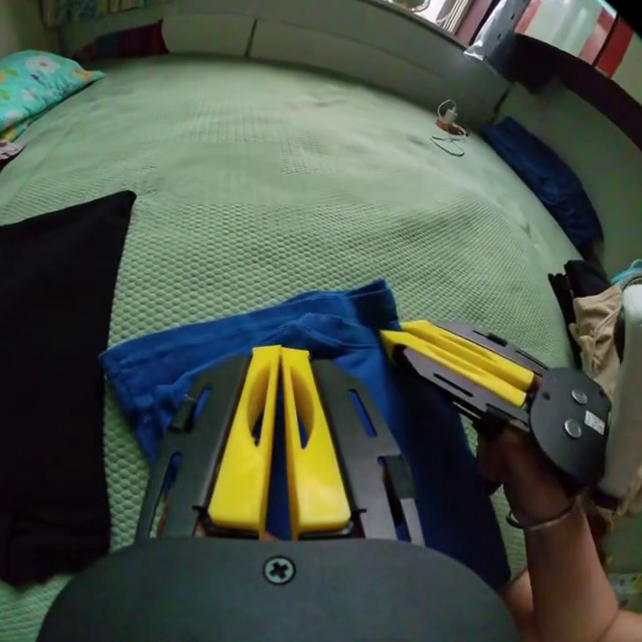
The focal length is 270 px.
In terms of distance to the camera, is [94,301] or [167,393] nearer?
[167,393]

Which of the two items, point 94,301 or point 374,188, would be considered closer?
point 94,301

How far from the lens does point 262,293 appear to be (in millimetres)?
275

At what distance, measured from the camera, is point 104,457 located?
0.153m

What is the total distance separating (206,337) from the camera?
21.4 cm

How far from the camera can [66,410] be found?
0.150 meters

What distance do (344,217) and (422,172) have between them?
0.381 m

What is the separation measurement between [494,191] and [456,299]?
2.350 feet

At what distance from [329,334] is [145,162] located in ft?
1.297

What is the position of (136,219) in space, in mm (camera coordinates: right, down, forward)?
(-216, -133, 268)

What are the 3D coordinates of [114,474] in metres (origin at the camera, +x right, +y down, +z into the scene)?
(-0.167, 0.121, 0.152)

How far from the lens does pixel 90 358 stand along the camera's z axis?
0.178 m

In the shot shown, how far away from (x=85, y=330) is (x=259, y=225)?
22.8 centimetres

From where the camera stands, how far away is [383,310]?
271mm

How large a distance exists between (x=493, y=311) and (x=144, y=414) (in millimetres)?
499

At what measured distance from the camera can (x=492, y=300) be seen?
42.6 centimetres

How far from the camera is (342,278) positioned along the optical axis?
1.072 feet

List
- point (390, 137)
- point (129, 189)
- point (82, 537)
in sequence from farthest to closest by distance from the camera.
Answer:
point (390, 137), point (129, 189), point (82, 537)

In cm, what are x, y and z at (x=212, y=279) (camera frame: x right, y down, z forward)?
(-11.0, -4.6, 26.2)

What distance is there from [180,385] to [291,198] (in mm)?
300

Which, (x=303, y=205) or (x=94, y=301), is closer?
(x=94, y=301)

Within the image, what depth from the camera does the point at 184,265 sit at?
0.258 meters

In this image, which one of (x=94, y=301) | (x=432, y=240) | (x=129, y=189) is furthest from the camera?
(x=432, y=240)
